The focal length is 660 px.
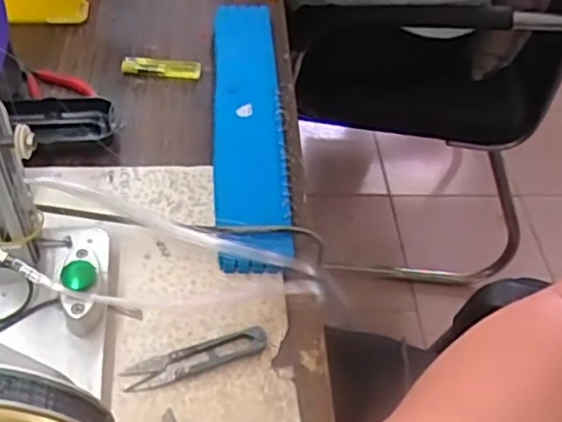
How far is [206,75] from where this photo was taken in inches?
25.62

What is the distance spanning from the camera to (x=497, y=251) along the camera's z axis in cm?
146.6

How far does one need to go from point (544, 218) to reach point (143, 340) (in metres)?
1.186

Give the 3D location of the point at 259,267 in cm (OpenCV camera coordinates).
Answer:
(-1.7, 4.4, 50.9)

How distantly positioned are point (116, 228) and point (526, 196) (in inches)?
46.20

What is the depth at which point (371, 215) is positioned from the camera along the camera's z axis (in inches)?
55.85

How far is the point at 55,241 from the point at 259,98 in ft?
0.778

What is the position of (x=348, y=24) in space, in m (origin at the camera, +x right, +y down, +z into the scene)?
(0.092, -0.254, 0.897)

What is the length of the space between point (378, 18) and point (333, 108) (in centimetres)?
15.6

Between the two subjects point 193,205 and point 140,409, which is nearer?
point 140,409

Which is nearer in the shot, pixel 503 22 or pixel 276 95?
pixel 276 95

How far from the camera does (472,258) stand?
146.7 centimetres

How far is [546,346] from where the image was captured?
1.113ft

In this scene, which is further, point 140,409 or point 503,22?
point 503,22

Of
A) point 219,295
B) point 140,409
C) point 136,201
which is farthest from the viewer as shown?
point 136,201

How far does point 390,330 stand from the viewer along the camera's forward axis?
1.269m

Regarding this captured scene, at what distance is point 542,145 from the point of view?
1.558 metres

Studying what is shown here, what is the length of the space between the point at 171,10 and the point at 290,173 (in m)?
0.257

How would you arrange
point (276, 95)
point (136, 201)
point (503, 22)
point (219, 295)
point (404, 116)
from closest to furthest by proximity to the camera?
point (219, 295), point (136, 201), point (276, 95), point (503, 22), point (404, 116)

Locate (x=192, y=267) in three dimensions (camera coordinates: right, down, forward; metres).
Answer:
(-0.069, 0.044, 0.513)

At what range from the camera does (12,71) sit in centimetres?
60.2

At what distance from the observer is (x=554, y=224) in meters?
1.434

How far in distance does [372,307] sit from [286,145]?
2.443 ft
